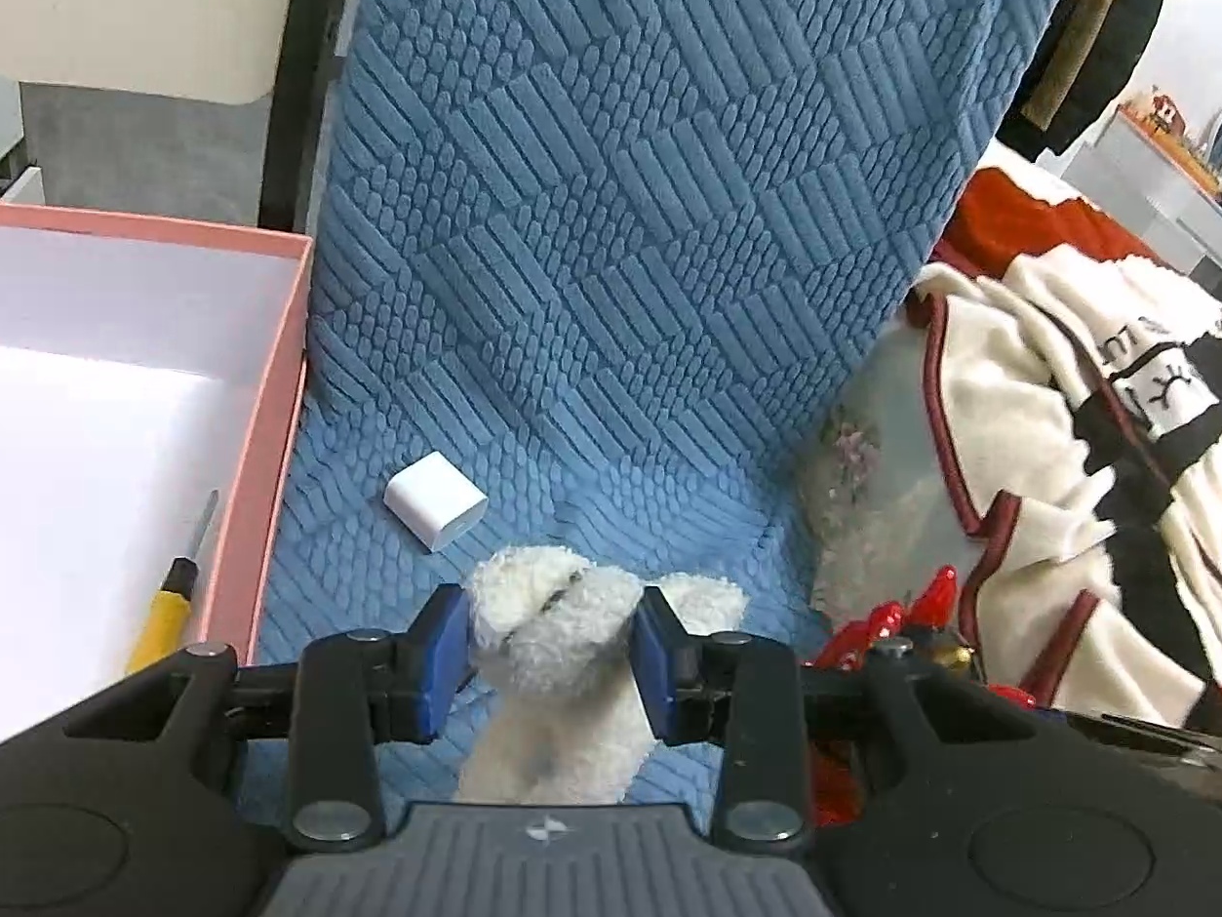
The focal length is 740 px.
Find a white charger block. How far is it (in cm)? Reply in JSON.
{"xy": [430, 493], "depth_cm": 41.5}
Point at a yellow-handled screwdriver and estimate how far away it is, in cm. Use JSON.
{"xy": [170, 607], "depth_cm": 32.4}
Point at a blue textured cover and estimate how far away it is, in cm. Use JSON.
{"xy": [674, 92], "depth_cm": 35.0}
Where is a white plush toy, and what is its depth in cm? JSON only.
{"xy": [565, 735], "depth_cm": 15.3}
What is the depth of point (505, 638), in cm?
15.2
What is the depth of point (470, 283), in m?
0.416
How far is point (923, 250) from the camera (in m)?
0.408
